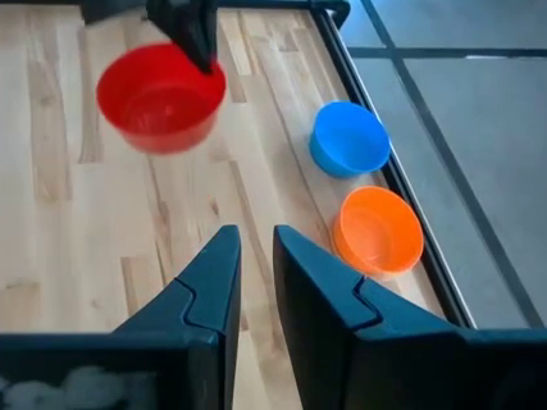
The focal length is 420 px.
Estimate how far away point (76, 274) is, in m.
0.47
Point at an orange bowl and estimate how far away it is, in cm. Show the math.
Location: (377, 226)
Edges: (339, 216), (422, 250)
Size in the image = √((422 - 339)² + (250 - 216)²) = 90 px
Actual size ≈ 11.4 cm
Depth = focal length × actual size / size in the image = 420 × 11.4 / 90 = 53.2 cm
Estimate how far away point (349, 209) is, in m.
0.57
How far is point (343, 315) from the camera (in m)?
0.07
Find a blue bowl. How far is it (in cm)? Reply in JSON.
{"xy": [349, 139], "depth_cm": 64.2}
